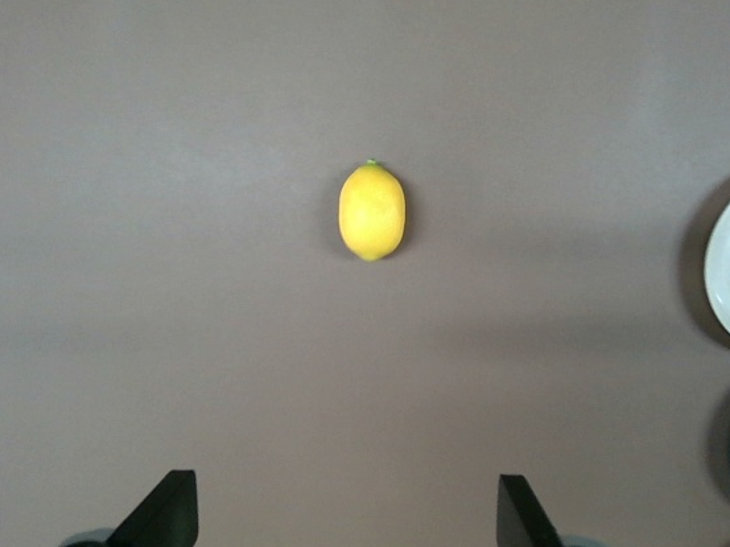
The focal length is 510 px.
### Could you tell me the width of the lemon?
In reality, the lemon is 2.3 inches wide.

